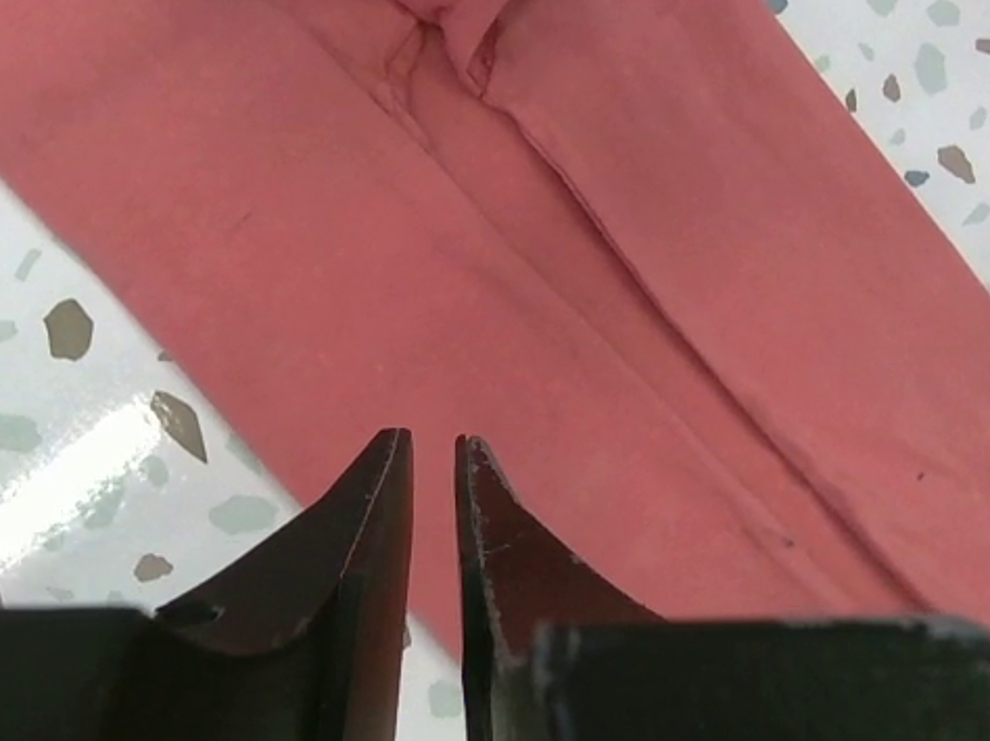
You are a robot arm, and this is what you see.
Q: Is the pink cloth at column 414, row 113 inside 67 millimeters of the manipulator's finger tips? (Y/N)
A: N
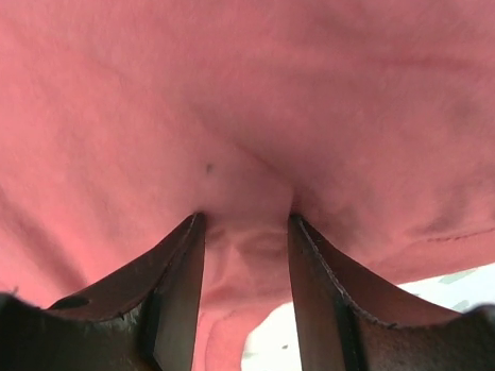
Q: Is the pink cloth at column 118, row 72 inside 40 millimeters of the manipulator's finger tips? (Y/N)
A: N
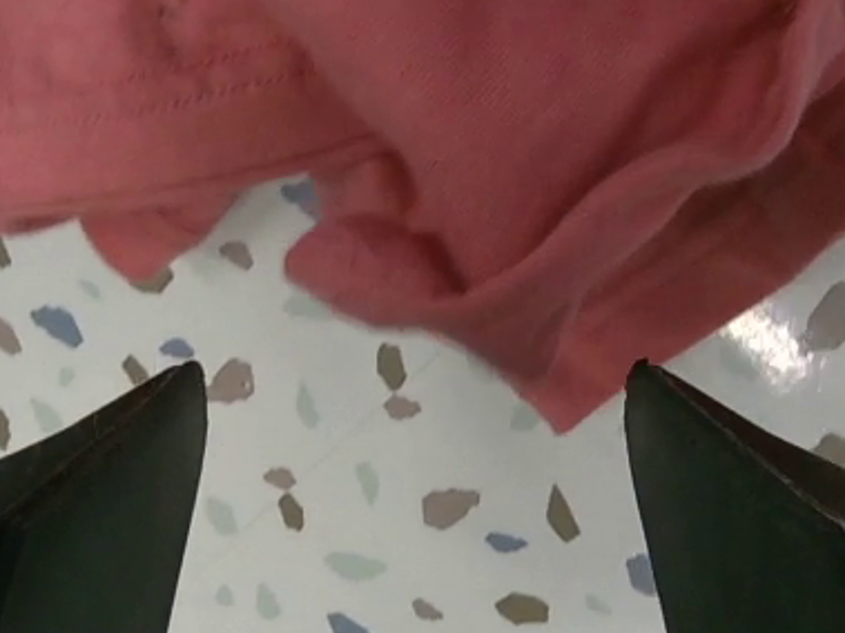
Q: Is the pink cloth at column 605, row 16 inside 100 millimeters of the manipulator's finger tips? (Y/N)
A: Y
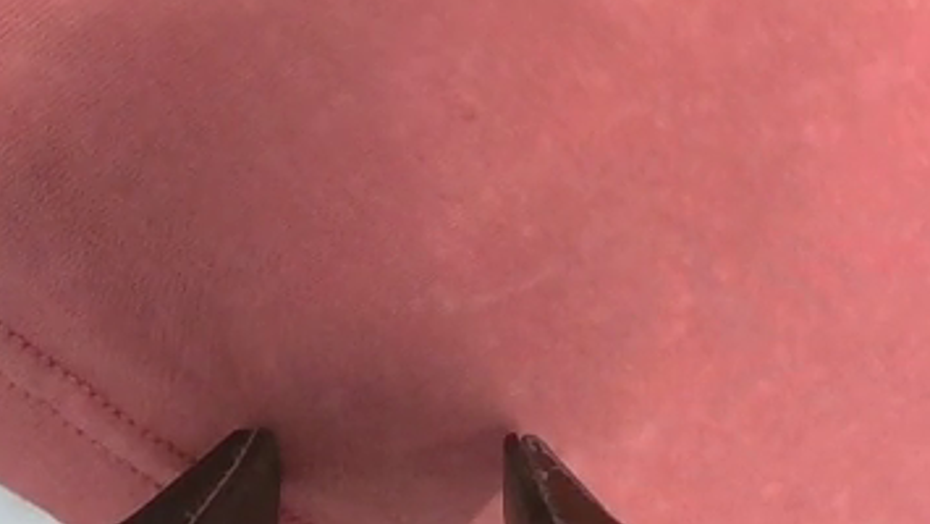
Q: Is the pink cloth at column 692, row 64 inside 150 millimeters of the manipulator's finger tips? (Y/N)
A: Y
